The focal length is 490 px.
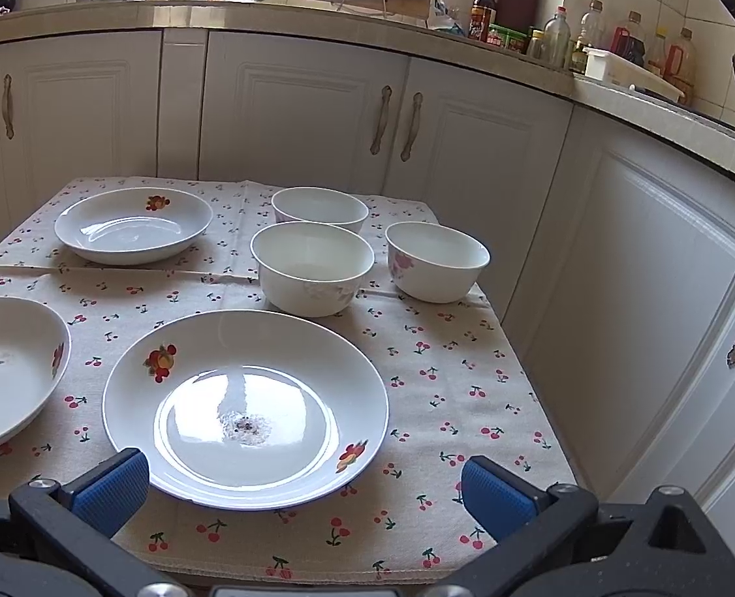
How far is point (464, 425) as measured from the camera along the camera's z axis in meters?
0.342

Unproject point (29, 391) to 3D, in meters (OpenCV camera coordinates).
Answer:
(-0.236, 0.061, 0.276)

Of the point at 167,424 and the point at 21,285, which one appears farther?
the point at 21,285

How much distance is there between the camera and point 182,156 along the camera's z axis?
879 millimetres

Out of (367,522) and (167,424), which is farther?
(167,424)

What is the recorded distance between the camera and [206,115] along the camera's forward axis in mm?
845

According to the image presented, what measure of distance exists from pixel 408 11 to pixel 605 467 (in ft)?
3.740

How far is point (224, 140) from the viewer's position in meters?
0.878

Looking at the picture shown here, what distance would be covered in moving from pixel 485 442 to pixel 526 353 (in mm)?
812

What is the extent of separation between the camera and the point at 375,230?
0.623 meters

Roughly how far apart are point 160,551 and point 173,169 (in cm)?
83.1

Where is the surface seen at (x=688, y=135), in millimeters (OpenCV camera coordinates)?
(464, -241, 557)

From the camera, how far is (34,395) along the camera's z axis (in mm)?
273

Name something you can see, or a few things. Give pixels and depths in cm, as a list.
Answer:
- crumb-marked plate [245, 409]: 30.8 cm
- table [454, 367]: 40.0 cm

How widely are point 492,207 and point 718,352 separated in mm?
594

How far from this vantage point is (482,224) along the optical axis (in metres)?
1.051

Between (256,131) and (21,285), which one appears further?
(256,131)

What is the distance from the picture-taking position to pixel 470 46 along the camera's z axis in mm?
799
